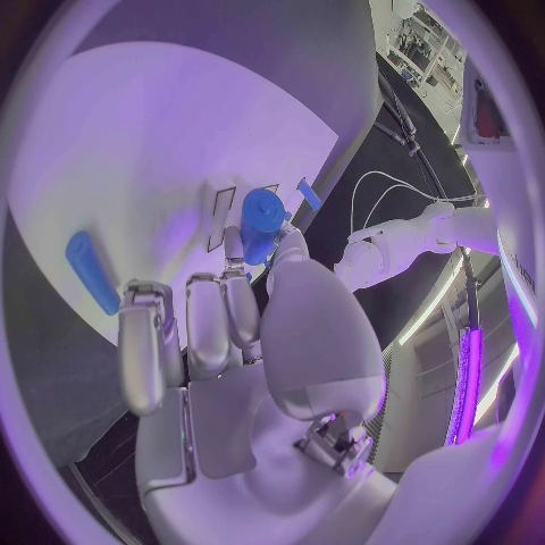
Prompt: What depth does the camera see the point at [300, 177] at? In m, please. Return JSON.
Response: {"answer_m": 0.217}

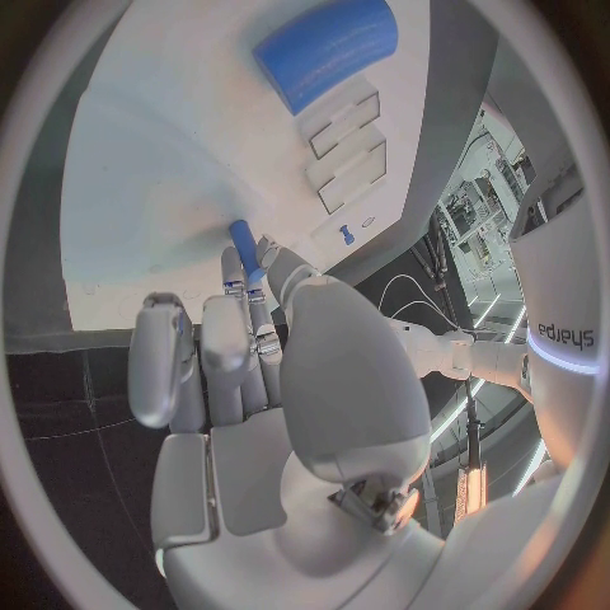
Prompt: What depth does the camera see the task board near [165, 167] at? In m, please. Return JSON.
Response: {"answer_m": 0.070}

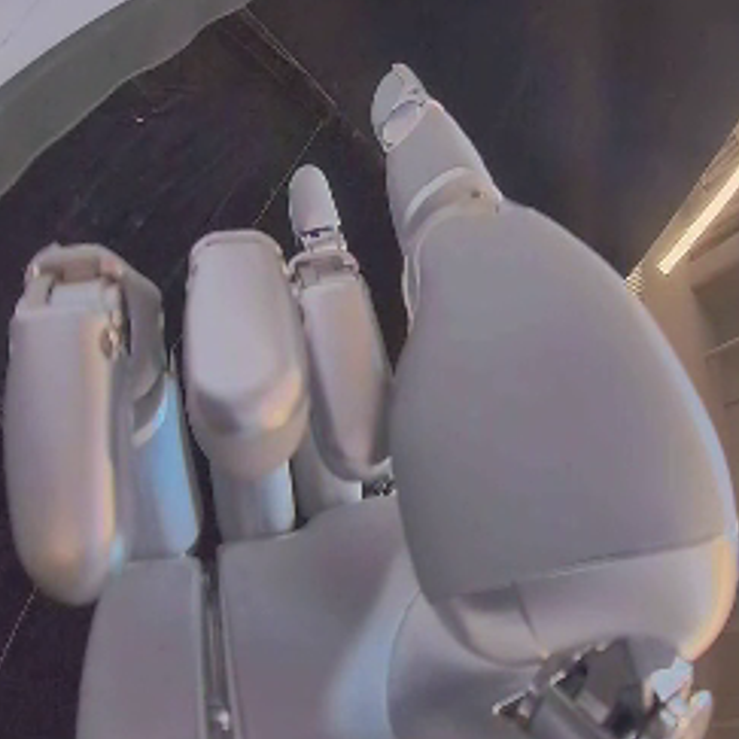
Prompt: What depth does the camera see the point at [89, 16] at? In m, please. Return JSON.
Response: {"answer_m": 0.175}

